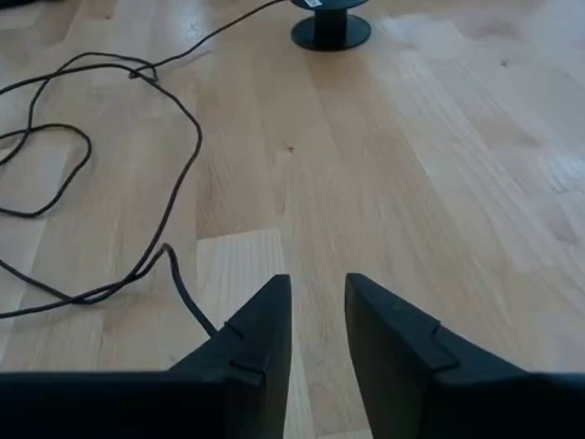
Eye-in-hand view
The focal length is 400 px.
**Quick sanity check: point (501, 165) more than 40 cm out from the camera?**
no

**Looking at this photo, is point (300, 254) or point (352, 414) farther from where the picture was taken?**
point (300, 254)

**Estimate the extra distance from the camera to point (92, 88) compared with point (533, 395). (Unit: centimeters) Leave out the unit.**
26.9

**Which one is closer to the lens, point (541, 154) or point (302, 268), in this image?**
point (302, 268)

